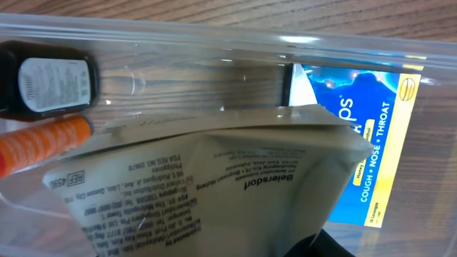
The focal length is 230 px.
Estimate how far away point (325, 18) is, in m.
0.172
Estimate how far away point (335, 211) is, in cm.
17.0
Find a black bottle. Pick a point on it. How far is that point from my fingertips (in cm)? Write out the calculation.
Where the fingertips would meet: pixel (226, 212), depth ≈ 9.5 cm
Black bottle: pixel (49, 81), depth ≈ 15.6 cm
Forward = object depth - fingertip depth = 15.6 - 9.5 = 6.1 cm
Right of the fingertips ≈ -12.0 cm
Down from the fingertips ≈ -6.6 cm
Total distance = sqrt(forward^2 + right^2 + down^2) = sqrt(6.1^2 + (-12.0)^2 + (-6.6)^2) = 15.0 cm
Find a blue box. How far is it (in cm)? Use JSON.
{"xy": [364, 128], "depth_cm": 15.5}
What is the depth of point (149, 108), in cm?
20.8
